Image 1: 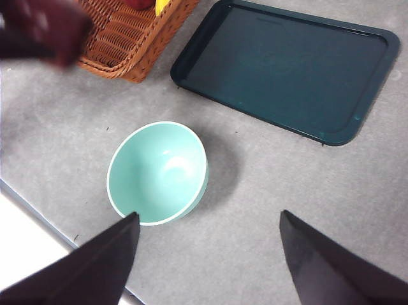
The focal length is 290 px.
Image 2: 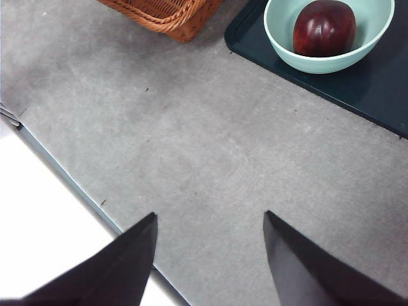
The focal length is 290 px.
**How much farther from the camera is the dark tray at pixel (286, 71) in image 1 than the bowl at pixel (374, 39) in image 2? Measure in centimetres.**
11.5 centimeters

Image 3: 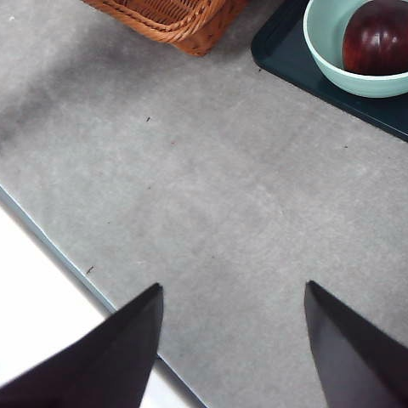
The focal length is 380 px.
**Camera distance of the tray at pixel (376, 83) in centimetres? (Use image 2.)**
roughly 30.1 centimeters

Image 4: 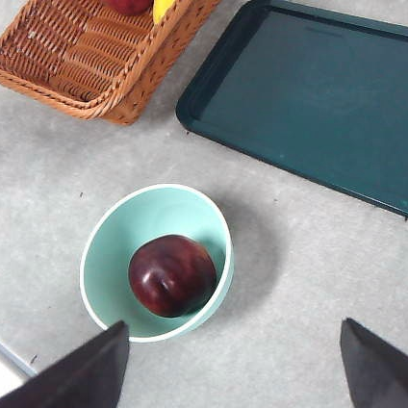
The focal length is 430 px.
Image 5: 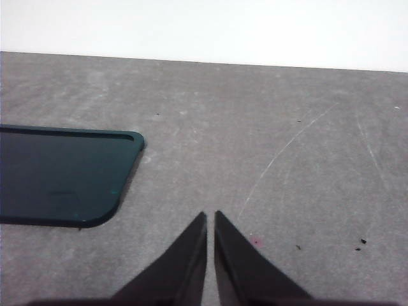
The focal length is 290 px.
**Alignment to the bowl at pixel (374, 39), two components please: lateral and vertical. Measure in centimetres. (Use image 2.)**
14.6 centimeters right, 7.3 centimeters up

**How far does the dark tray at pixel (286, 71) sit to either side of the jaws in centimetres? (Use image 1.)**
10.1 centimeters right

